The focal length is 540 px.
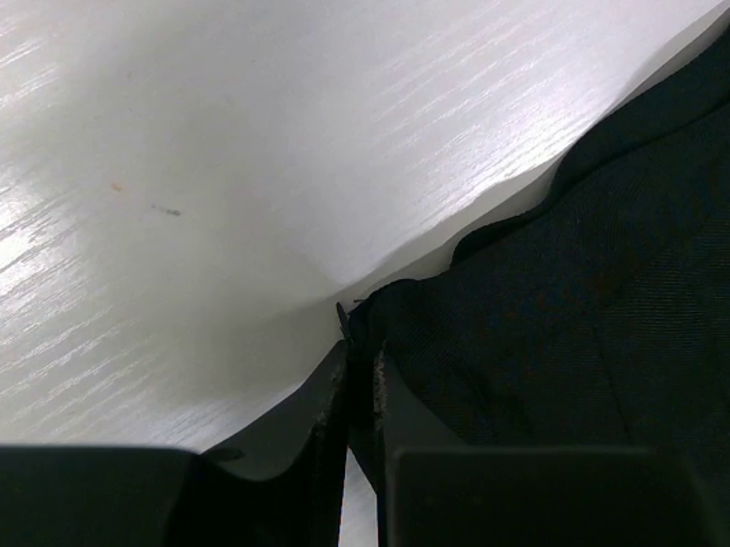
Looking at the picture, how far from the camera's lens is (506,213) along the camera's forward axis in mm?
154

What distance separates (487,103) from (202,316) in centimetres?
9.1

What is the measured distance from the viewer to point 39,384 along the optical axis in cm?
12.6

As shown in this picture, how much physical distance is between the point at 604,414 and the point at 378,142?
0.12 metres

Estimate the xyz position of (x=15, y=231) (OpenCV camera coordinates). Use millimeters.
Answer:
(-74, -9, 116)

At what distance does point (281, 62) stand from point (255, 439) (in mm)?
83

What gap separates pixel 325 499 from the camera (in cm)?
8.6

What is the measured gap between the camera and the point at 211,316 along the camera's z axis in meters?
0.14

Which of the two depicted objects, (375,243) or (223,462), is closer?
(223,462)

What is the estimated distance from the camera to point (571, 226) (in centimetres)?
15.7

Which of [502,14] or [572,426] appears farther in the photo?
[572,426]

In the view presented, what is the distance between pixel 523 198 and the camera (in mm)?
154

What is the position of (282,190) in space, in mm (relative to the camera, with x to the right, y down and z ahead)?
(-20, -20, 131)

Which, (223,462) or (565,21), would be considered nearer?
(223,462)

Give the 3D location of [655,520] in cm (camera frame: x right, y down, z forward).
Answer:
(1.7, 1.4, 3.0)

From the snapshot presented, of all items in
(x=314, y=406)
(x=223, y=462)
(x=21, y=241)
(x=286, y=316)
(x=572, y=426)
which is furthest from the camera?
(x=572, y=426)

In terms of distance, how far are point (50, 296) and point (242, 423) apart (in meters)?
0.06

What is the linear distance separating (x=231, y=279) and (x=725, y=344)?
17.0 cm

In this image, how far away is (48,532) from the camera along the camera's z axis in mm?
31

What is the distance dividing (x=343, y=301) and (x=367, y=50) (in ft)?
0.21

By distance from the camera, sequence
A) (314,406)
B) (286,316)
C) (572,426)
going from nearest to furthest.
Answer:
(314,406) → (286,316) → (572,426)

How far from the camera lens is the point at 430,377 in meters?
0.15

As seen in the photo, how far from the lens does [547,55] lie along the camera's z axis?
0.14 meters
